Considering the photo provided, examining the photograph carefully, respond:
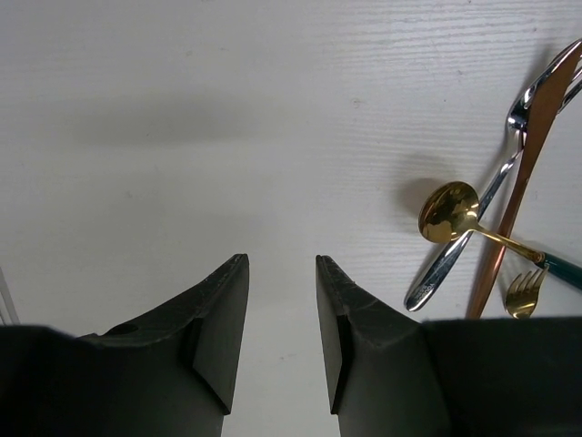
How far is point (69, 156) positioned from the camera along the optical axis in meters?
0.220

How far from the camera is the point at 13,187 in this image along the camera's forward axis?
0.747 feet

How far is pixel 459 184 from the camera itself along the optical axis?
20.2 cm

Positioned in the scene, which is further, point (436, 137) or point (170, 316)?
point (436, 137)

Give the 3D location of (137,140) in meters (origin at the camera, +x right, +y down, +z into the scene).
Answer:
(-0.096, -0.051, 0.217)

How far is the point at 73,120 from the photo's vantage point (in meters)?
0.213

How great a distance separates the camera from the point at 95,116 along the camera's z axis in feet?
0.695

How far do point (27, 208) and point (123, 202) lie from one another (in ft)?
0.213

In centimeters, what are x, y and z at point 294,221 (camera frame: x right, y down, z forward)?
(0.0, -0.1, 23.6)

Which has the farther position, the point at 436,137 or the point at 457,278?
the point at 457,278

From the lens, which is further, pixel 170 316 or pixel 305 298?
pixel 305 298

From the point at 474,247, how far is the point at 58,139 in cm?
27.7

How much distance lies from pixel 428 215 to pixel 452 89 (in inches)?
2.95

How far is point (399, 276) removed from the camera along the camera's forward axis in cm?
25.0

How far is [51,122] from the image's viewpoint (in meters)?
0.213

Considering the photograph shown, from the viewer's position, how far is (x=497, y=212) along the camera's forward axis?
23.1 centimetres

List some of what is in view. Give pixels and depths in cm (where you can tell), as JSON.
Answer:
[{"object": "copper-gold knife", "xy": [527, 164], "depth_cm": 21.6}, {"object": "silver spoon", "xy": [461, 245]}, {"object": "gold spoon", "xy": [450, 211], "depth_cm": 20.1}]

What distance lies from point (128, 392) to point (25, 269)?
25.7 centimetres
